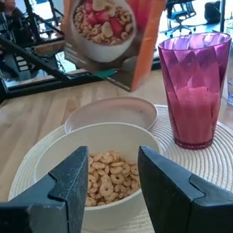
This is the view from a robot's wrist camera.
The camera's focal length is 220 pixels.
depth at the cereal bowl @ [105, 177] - 244 millimetres.
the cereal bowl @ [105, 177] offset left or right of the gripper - Left 8 millimetres.
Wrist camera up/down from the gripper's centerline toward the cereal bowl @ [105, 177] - Down.
